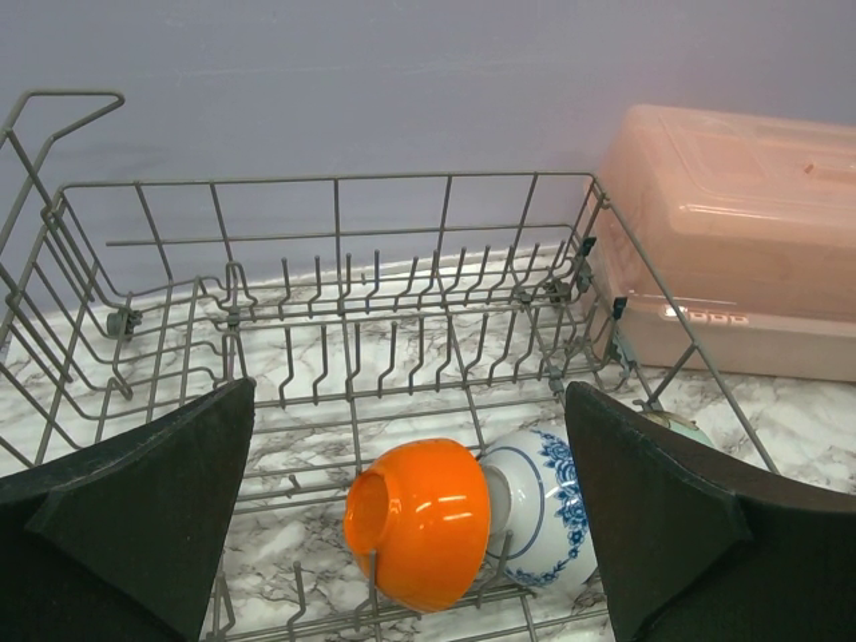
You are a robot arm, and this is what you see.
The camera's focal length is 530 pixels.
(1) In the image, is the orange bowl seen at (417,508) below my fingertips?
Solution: yes
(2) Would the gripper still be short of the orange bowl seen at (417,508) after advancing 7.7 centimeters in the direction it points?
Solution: no
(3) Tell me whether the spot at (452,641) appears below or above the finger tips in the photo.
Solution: below
